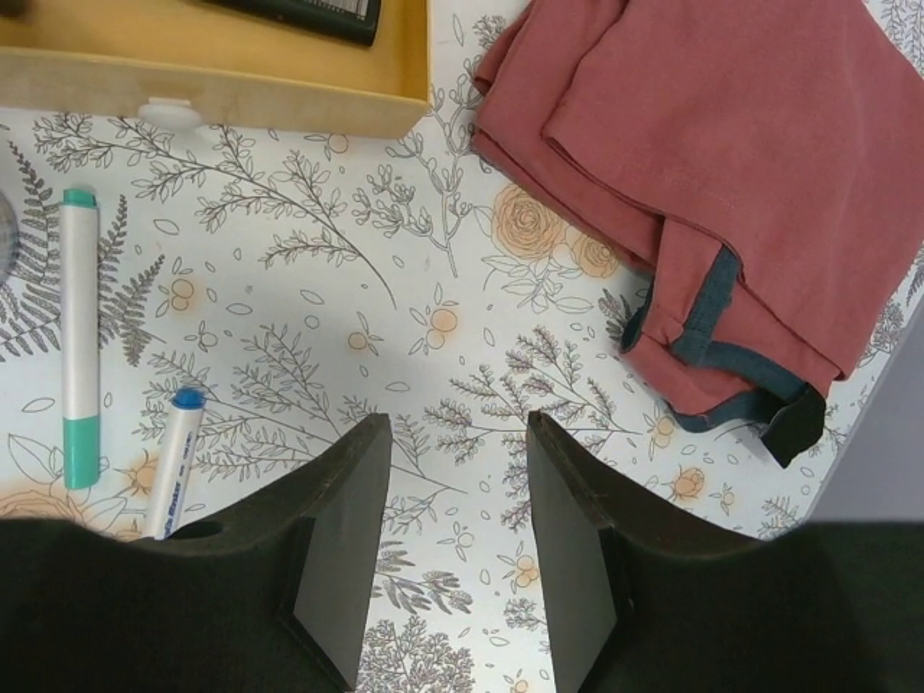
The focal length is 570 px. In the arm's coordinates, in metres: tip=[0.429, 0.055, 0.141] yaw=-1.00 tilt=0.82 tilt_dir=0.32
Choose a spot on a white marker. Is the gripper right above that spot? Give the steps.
White marker: at (78, 210)
Where the gripper would land: (393, 372)
Gap right in the image ≈ -0.127 m
Gap up in the image ≈ 0.069 m
Image right, in the arm's axes = (cos(yaw), sin(yaw)) = (cos(-1.00), sin(-1.00)) = (0.540, -0.841)
Image up, in the arm's axes = (-sin(yaw), cos(yaw)) = (0.841, 0.540)
Move = gap right × image right + gap up × image up = -0.127 × (0.540, -0.841) + 0.069 × (0.841, 0.540) = (-0.011, 0.144) m
Target = tip + move = (0.429, 0.055) + (-0.011, 0.144) = (0.418, 0.199) m
Distance to move = √((-0.011)² + 0.144²) = 0.144 m
Lined up (within 0.02 m)? 0.144 ≥ 0.02, so no
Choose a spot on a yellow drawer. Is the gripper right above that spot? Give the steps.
Yellow drawer: at (81, 57)
Where the gripper would land: (393, 372)
Gap right in the image ≈ -0.102 m
Gap up in the image ≈ 0.106 m
Image right, in the arm's axes = (cos(yaw), sin(yaw)) = (cos(-1.00), sin(-1.00)) = (0.540, -0.841)
Image up, in the arm's axes = (-sin(yaw), cos(yaw)) = (0.841, 0.540)
Move = gap right × image right + gap up × image up = -0.102 × (0.540, -0.841) + 0.106 × (0.841, 0.540) = (0.034, 0.143) m
Target = tip + move = (0.429, 0.055) + (0.034, 0.143) = (0.463, 0.198) m
Distance to move = √(0.034² + 0.143²) = 0.147 m
Lined up (within 0.02 m)? 0.147 ≥ 0.02, so no
